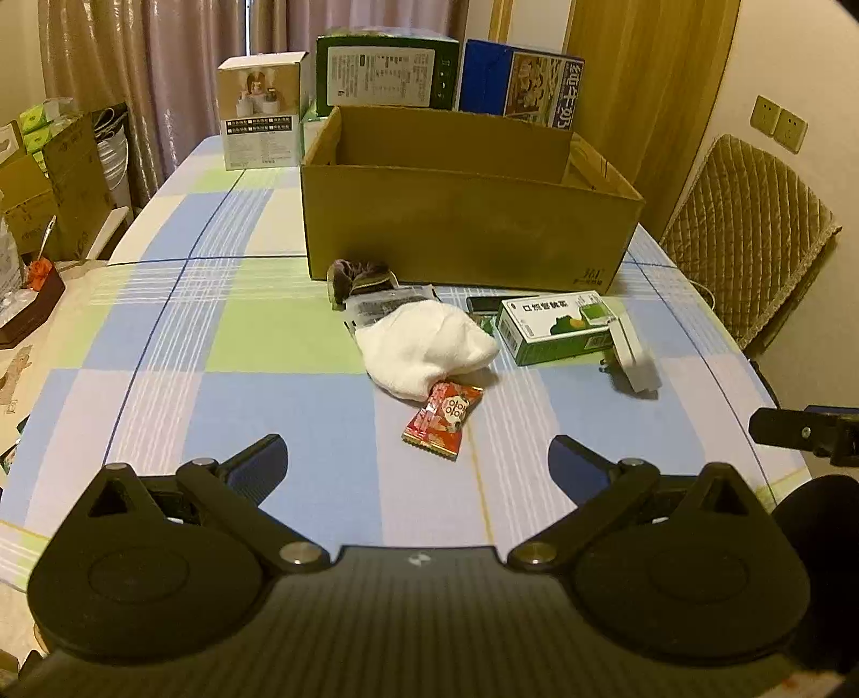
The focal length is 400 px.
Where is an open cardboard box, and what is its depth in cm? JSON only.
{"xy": [467, 220], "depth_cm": 35.9}
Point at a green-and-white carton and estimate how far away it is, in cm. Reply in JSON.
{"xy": [556, 325], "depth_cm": 34.7}
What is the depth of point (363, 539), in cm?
23.2
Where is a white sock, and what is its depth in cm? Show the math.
Location: (424, 349)
Opposite edges: (370, 376), (472, 319)
Span in pixels = √((472 - 370)² + (376 - 319)²) = 117 px
Real span ≈ 9.1 cm
Depth = focal length × real span / span in pixels = 400 × 9.1 / 117 = 31.1 cm
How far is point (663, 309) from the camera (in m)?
0.436
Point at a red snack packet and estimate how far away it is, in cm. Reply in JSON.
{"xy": [443, 414], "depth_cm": 29.0}
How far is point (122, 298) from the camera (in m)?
0.361
